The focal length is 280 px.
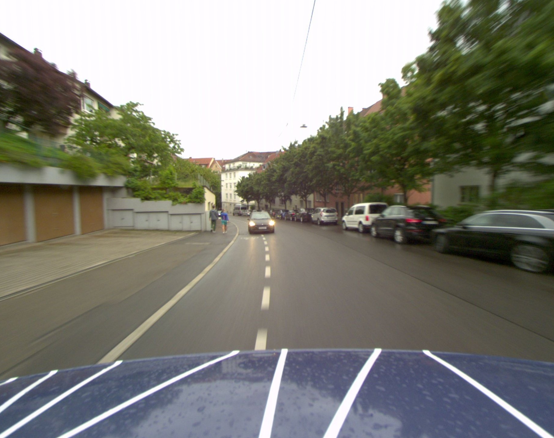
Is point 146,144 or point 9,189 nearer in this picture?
point 9,189

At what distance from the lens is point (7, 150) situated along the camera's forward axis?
370 inches

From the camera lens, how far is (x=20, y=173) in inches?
394

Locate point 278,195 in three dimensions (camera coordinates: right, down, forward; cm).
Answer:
(39, -477, 5408)

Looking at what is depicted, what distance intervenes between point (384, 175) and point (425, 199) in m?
12.3

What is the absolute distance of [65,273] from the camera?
7121 millimetres

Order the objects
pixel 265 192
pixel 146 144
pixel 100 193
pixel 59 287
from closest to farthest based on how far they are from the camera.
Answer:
pixel 59 287 < pixel 100 193 < pixel 146 144 < pixel 265 192

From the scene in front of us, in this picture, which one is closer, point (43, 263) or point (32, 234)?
point (43, 263)

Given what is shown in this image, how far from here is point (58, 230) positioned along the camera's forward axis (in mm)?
13206

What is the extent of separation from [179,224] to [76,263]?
1019 cm

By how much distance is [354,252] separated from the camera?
978 cm

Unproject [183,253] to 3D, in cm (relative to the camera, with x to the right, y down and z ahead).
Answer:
(-342, 127, 1041)

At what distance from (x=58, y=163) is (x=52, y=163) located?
7.9 inches

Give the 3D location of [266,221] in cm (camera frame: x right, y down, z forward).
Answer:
(-66, 12, 1846)

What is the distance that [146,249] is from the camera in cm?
1150

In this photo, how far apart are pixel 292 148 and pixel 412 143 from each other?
968 inches

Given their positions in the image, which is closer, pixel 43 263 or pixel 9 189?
pixel 43 263

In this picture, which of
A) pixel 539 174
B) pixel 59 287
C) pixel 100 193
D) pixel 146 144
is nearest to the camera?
pixel 59 287

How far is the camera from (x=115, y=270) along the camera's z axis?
7.52m

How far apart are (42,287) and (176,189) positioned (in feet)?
44.4

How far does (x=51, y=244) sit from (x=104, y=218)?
194 inches

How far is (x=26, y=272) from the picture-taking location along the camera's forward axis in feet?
23.6

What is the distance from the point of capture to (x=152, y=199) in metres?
18.5
